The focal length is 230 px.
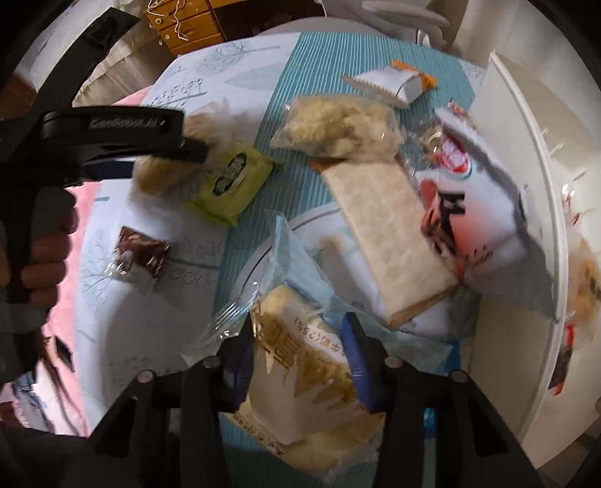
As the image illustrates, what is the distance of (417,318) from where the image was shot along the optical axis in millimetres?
144

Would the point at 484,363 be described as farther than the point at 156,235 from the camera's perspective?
No

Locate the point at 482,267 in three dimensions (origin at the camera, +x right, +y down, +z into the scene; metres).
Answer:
(0.084, 0.004, 0.083)

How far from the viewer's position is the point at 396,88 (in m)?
0.121

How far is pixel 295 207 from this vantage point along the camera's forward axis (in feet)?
0.548

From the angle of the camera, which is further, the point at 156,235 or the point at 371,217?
the point at 156,235

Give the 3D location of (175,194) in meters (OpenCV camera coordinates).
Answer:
(-0.115, -0.058, 0.184)

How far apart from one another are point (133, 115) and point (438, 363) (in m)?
0.237

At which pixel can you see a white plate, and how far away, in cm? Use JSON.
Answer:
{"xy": [248, 270], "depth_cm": 16.4}

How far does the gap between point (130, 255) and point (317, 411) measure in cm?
18.9

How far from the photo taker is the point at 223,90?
20.1 centimetres

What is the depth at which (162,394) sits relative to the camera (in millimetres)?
60

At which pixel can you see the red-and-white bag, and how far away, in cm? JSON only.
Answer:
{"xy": [473, 199], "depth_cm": 7.3}

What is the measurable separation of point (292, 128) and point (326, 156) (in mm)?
33

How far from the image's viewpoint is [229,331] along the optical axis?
0.156m

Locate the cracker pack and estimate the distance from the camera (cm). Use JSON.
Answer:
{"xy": [387, 240], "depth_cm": 14.3}

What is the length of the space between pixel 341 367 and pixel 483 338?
0.111m

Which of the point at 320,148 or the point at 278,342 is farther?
the point at 320,148

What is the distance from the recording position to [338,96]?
0.450 feet

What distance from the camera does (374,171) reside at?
0.490 ft
